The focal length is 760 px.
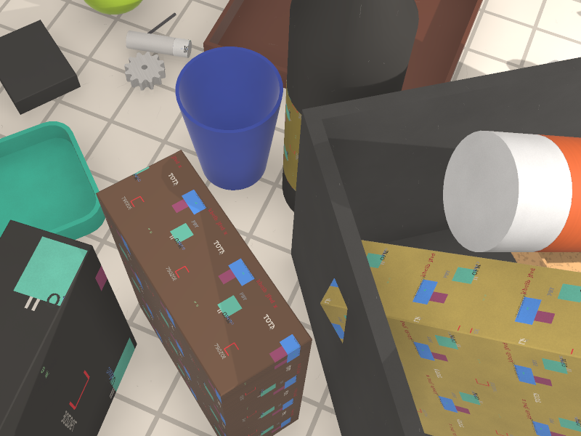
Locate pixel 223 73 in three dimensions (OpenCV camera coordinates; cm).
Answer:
(-5.9, -12.7, 67.1)

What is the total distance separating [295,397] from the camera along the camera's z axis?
544mm

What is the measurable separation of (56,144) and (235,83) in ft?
0.620

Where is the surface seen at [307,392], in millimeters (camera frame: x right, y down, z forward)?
(14, 145, 628)

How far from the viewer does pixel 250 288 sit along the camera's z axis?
454 mm

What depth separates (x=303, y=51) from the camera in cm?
51.0

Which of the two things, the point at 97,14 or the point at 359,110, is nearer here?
the point at 359,110

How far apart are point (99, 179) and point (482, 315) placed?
1.357 feet

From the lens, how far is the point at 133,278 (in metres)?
0.564

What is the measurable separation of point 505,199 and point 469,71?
1.226 ft

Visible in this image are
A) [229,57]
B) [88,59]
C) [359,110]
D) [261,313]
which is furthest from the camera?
[88,59]

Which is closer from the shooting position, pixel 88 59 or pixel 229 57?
pixel 229 57

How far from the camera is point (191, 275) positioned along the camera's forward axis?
0.457 meters

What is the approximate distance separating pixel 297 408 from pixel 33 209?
309 millimetres

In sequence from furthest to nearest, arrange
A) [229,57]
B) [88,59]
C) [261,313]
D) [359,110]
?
[88,59] > [229,57] > [359,110] > [261,313]

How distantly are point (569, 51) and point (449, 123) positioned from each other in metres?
0.349

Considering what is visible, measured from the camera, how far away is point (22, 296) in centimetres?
45.5

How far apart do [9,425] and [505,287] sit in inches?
11.64

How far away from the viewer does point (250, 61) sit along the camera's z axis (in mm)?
656

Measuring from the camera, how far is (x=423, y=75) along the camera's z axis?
0.783m

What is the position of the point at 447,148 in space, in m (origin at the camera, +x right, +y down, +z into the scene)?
(0.117, -0.052, 0.566)

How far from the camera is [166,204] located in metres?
0.479
